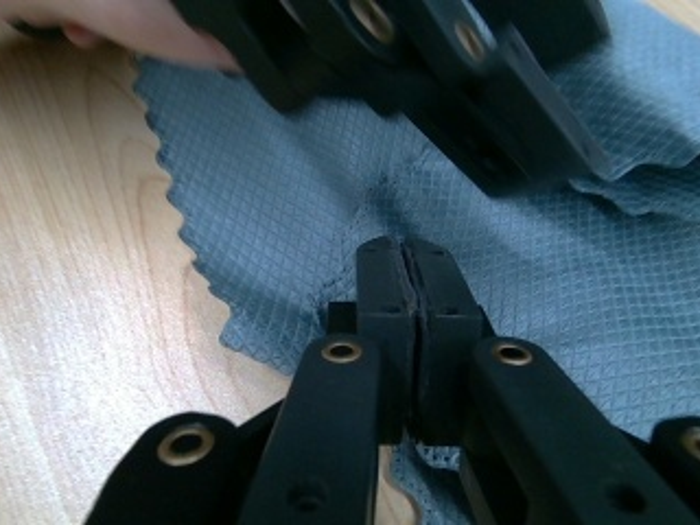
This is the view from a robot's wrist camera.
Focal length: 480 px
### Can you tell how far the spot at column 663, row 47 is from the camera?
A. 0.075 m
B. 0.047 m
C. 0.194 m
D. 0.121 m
D

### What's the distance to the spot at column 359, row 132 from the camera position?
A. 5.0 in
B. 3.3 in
A

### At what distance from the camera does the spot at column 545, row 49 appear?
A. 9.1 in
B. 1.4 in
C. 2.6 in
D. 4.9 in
D

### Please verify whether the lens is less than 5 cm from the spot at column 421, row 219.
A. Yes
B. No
B

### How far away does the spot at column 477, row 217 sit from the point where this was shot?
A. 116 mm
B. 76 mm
A

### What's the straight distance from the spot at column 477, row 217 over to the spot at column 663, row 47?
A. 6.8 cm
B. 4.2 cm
A

